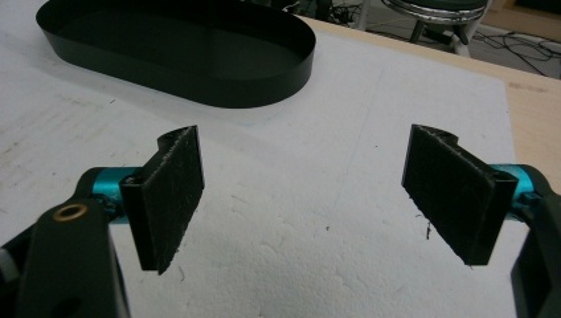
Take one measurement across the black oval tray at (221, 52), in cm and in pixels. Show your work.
Actual span ≈ 25.5 cm
Opposite edges: (57, 53), (312, 53)
Span in pixels = 312 − 57 = 255 px
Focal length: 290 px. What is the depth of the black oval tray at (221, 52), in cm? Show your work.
Distance from the camera = focal length × actual span ÷ span in pixels = 290 × 25.5 ÷ 255 = 29.0 cm
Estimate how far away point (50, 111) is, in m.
0.24
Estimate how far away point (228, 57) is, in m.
0.31
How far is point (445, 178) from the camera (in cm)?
8.9
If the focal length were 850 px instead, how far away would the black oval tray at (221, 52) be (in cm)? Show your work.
Distance from the camera = focal length × actual span ÷ span in pixels = 850 × 25.5 ÷ 255 = 85.0 cm
